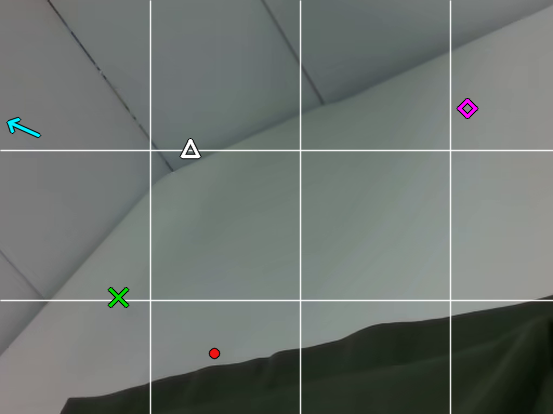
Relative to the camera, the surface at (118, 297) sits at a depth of 85.5 cm.
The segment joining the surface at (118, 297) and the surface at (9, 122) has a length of 39.0 cm.
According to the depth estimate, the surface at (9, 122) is 104.9 cm from the camera.
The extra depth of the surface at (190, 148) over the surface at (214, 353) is 64.9 cm.
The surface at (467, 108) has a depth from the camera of 72.9 cm.
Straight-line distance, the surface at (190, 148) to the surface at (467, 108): 63.1 cm.
